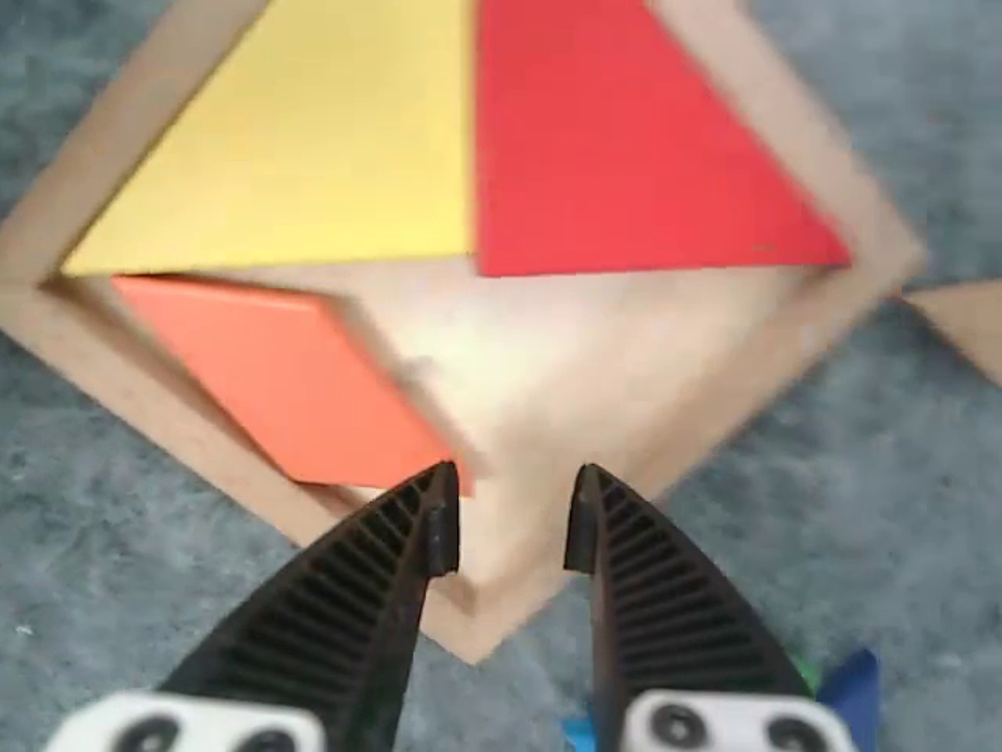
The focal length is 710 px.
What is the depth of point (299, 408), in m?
0.136
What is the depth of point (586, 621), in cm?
16.3
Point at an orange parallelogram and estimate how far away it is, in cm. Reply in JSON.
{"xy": [290, 378], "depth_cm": 13.4}
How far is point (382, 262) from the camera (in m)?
0.133
